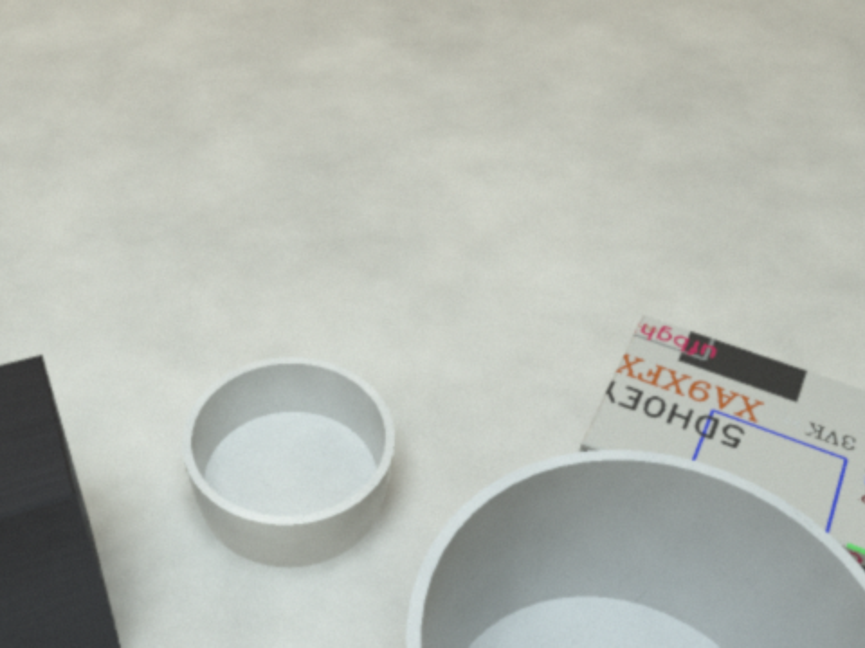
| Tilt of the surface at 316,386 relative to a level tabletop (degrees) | 86° |
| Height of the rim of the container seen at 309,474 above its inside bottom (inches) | 0.8 in |
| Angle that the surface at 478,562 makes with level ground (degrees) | 84° |
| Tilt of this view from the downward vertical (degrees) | 44° |
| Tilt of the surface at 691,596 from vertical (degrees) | 10° |
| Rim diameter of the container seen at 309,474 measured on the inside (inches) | 2.2 in |
